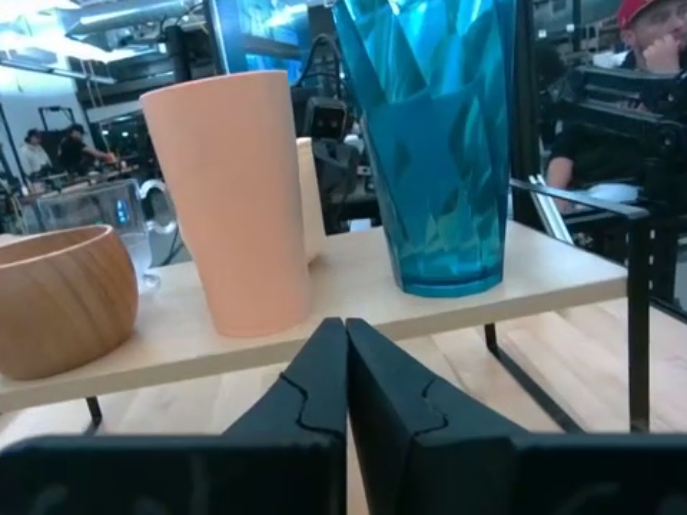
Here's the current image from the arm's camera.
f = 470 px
Input: Is the spot at (125, 106) in excess of 600 centimetres from the lens? Answer in JSON.
Output: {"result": false}
Input: Of the spot at (75, 152) and the orange mug at (231, 202), which sits deeper in the scene? Answer in JSON.
Output: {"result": "spot at (75, 152)"}
Input: Depth check: which is nearer the camera, the spot at (281, 328) or the spot at (123, 95)? Answer in JSON.
Output: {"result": "spot at (281, 328)"}
Input: Say the depth of the spot at (264, 266). Measure in cm. Answer in JSON.
Output: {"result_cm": 24}
Input: How much more remote from the camera is the spot at (36, 80) than the spot at (484, 115)? Measure in cm. Answer in JSON.
Output: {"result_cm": 361}
